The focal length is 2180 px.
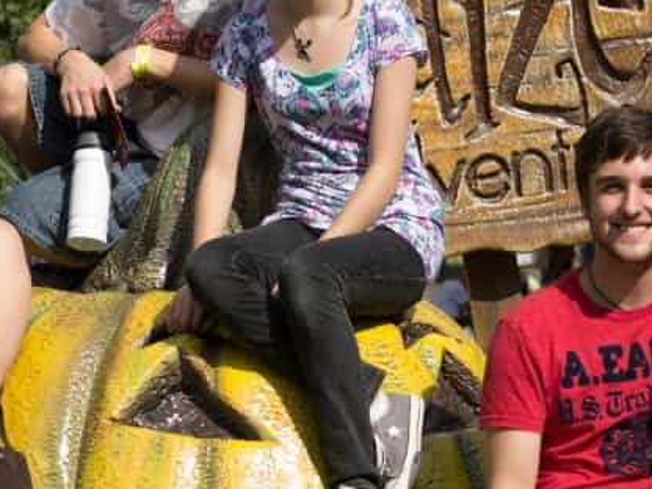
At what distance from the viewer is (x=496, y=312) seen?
6.14 m

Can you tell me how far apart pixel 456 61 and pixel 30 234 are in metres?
1.54

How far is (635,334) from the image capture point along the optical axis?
4.01m

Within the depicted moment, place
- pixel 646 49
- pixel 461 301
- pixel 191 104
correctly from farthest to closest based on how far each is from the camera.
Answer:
pixel 461 301, pixel 646 49, pixel 191 104

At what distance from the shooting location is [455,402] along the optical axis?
180 inches

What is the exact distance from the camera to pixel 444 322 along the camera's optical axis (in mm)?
4754

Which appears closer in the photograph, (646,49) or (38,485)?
(38,485)

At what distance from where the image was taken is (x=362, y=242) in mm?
4357

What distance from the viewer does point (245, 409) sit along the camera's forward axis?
425 centimetres

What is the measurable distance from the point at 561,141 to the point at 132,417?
2.04 metres

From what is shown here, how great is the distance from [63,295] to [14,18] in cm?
1035

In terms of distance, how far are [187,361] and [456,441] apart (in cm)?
57

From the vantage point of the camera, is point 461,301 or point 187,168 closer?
point 187,168

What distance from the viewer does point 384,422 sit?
4232 millimetres

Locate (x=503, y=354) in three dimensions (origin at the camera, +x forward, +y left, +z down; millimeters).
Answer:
(3989, -326, 203)

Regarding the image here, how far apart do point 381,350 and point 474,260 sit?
166 centimetres

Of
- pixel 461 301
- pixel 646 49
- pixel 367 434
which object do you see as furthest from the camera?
pixel 461 301

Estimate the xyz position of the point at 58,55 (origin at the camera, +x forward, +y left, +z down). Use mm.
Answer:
(5049, 614, -434)

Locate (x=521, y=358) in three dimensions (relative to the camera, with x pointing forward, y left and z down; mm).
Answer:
(3970, -356, 207)

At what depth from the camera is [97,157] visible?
16.1 ft

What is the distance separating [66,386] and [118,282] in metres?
0.58

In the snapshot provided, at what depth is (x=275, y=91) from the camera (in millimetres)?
4559
